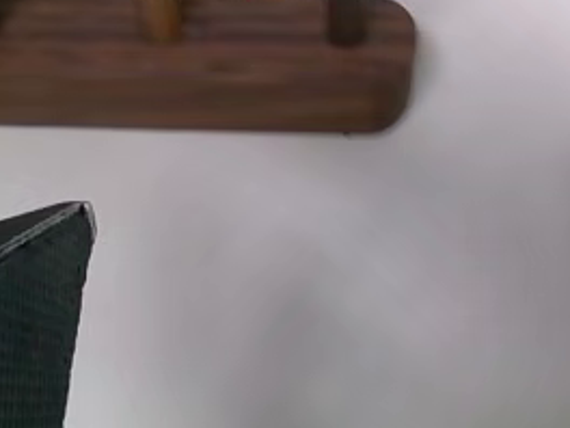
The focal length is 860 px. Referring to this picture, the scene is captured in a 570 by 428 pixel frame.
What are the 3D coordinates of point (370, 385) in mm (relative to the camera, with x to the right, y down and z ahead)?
(16, 32, 162)

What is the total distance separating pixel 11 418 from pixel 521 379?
0.356 feet

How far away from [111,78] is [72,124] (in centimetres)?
2.0

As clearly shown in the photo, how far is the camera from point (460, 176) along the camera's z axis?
0.599 feet

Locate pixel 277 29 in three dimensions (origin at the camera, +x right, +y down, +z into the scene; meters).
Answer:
(-0.002, -0.040, 0.182)

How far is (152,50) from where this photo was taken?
17.9 centimetres

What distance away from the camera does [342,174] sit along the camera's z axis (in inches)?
7.28

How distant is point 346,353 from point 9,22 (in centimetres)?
10.0

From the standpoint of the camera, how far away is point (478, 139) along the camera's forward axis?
0.611ft

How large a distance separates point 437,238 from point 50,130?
0.295 ft

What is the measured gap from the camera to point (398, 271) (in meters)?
0.173

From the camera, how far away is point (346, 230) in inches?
7.02

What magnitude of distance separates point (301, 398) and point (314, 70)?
2.62 inches

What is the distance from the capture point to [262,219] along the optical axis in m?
0.180

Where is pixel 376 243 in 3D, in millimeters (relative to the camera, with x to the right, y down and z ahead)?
(19, 6, 177)

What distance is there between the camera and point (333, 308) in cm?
17.0

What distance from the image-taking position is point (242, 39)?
0.592ft

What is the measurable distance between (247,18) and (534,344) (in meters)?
0.090
